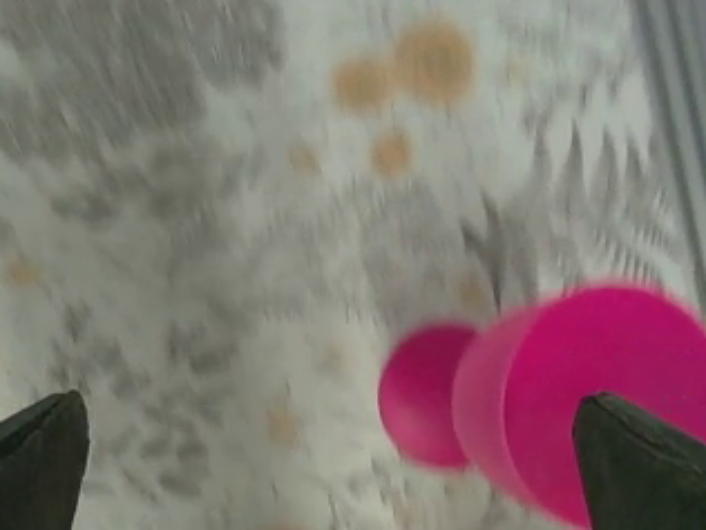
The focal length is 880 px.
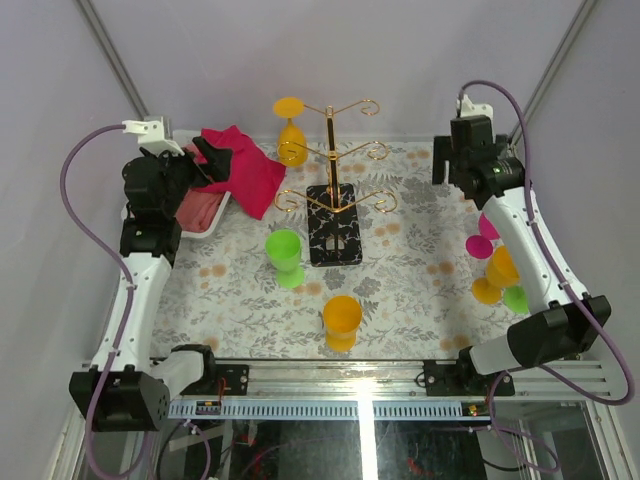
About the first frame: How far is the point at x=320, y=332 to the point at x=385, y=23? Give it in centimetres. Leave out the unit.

16.3

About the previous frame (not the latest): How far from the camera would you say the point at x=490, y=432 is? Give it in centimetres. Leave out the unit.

28.1

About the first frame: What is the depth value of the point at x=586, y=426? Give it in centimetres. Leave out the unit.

14.5

